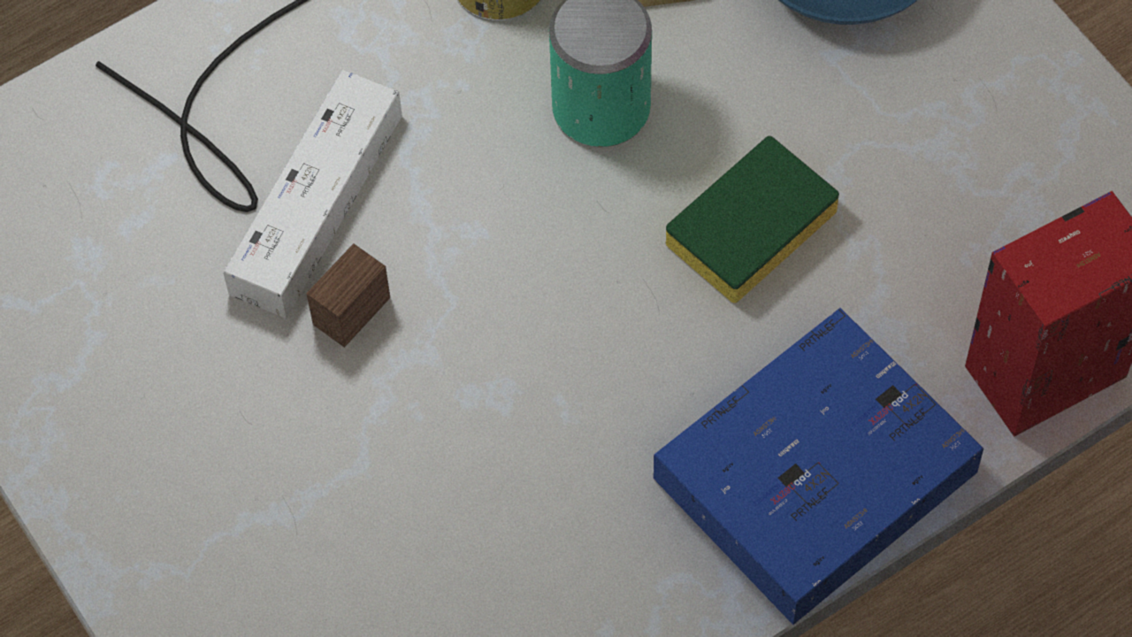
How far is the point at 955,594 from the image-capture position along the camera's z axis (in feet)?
9.434

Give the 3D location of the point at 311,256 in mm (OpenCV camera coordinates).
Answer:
(-184, -45, 2071)

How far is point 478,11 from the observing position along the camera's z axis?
2.179 meters

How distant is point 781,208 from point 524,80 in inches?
9.02

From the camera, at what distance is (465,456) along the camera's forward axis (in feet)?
6.623

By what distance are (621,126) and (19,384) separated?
47.6cm

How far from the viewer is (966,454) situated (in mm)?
1967

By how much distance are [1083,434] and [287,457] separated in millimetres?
562

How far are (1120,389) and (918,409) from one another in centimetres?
15.9

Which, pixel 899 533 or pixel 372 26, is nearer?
pixel 899 533

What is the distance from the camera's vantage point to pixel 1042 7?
2185 millimetres

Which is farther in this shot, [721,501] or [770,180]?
[770,180]

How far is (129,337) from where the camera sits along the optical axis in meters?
2.067

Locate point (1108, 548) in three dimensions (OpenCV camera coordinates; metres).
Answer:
(0.549, 0.232, 2.896)

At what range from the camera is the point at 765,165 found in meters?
2.093

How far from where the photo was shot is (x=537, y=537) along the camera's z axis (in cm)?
198.9
